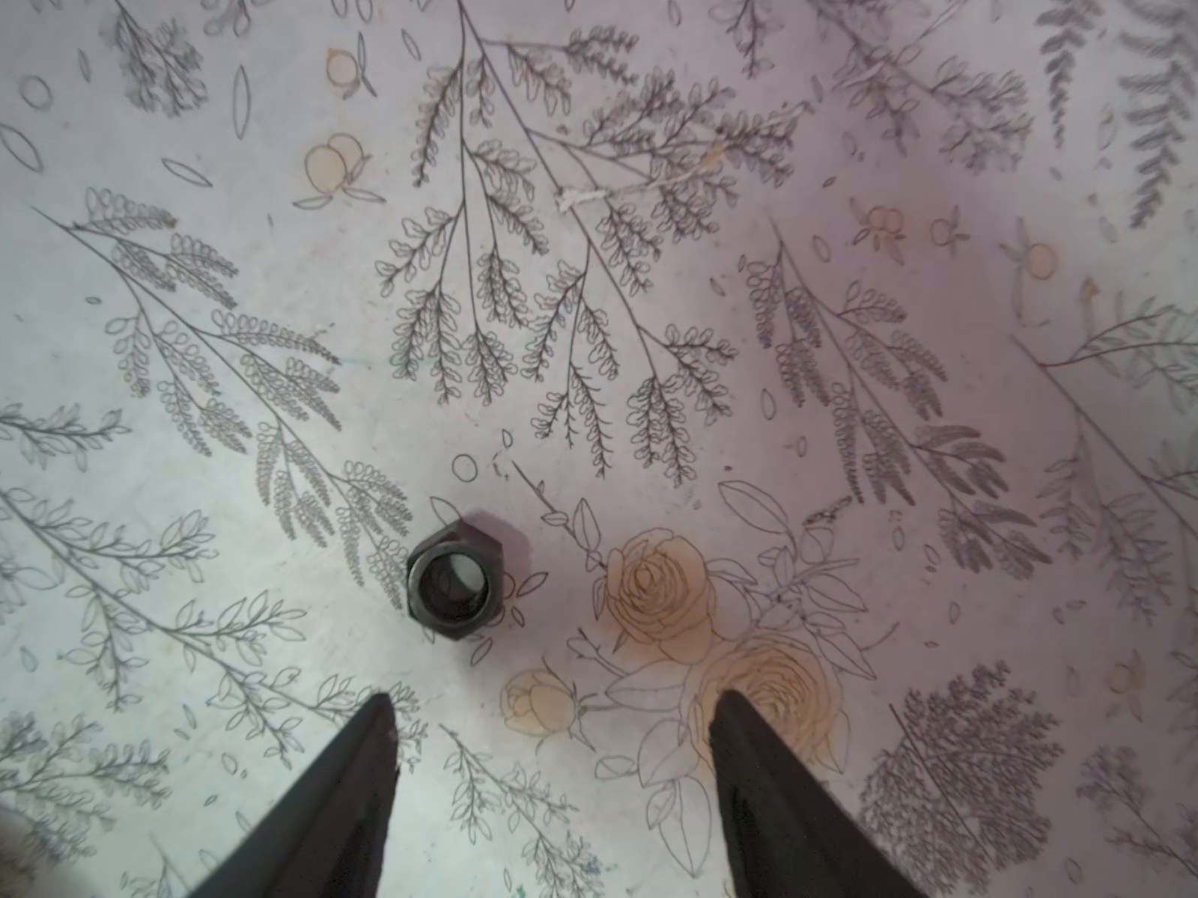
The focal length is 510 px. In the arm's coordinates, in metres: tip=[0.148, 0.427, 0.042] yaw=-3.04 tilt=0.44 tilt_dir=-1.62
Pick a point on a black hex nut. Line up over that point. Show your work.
Black hex nut: at (456, 579)
Spot straight below the gripper: (541, 652)
Error right in the picture ≈ -0.020 m
Error up in the picture ≈ 0.017 m
Picture right, in the arm's axes = (cos(yaw), sin(yaw)) = (cos(-3.04), sin(-3.04)) = (-0.995, -0.101)
Picture up, in the arm's axes = (-sin(yaw), cos(yaw)) = (0.101, -0.995)
Move = error right × picture right + error up × picture up = -0.020 × (-0.995, -0.101) + 0.017 × (0.101, -0.995) = (0.022, -0.015) m
Target = tip + move = (0.148, 0.427) + (0.022, -0.015) = (0.170, 0.412) m
Length of the move = √(0.022² + (-0.015)²) = 0.027 m
Lined up to begin with (within 0.02 m)? 0.027 ≥ 0.02, so no
